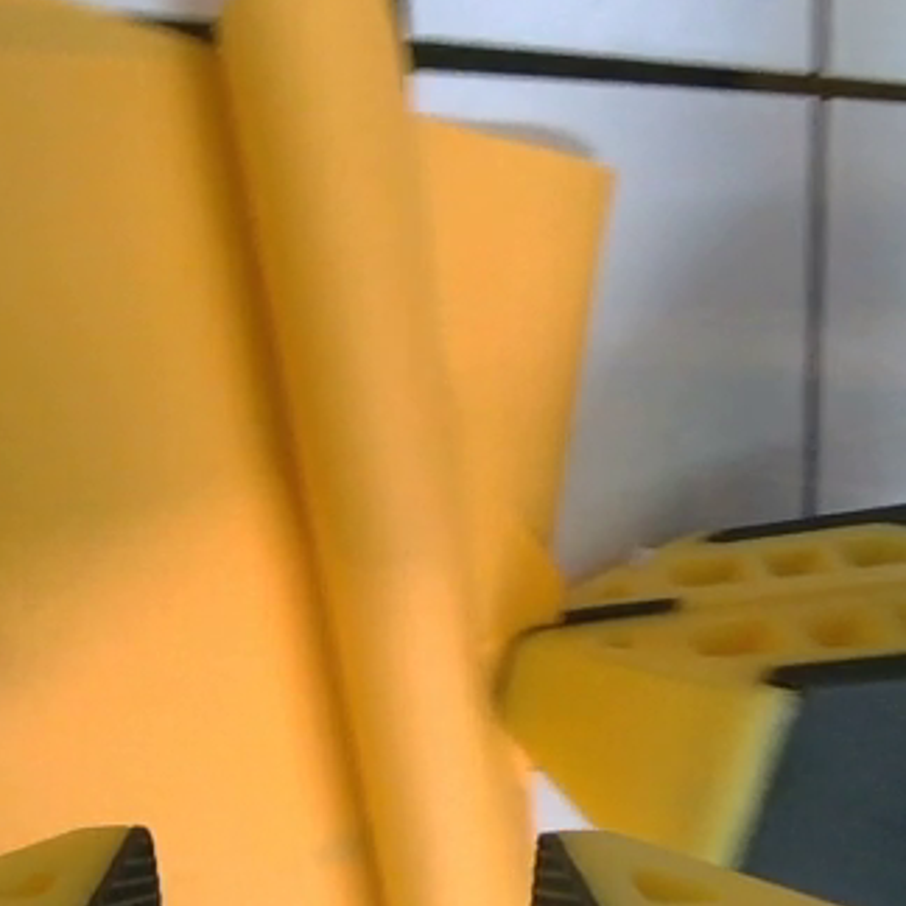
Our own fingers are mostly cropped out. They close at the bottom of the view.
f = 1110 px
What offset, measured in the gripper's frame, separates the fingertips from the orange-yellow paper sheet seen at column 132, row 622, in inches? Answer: left by 0.9; up by 0.2; forward by 1.3
